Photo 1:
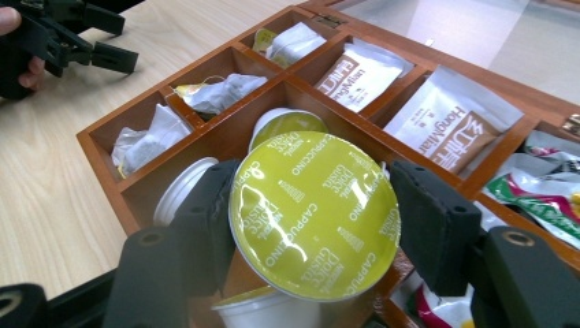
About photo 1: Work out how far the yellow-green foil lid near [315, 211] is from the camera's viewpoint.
0.085m
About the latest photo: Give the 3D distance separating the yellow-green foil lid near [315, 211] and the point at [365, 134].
0.088m
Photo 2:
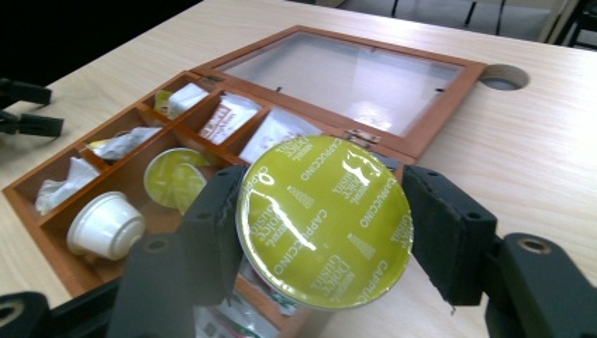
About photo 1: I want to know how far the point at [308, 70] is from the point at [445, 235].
0.160m
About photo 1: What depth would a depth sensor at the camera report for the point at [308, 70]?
0.206m
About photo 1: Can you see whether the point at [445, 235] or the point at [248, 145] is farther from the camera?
The point at [248, 145]
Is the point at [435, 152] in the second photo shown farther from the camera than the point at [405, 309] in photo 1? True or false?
True
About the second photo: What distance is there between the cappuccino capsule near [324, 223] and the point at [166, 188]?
0.206m
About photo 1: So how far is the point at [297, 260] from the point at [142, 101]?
0.180m
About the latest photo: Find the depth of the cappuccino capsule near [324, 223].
0.084m
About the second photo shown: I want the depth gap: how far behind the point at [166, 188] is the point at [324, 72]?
0.118m
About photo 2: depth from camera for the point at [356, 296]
0.078m
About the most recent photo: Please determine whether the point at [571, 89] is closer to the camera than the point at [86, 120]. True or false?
True
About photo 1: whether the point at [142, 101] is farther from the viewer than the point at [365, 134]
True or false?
True
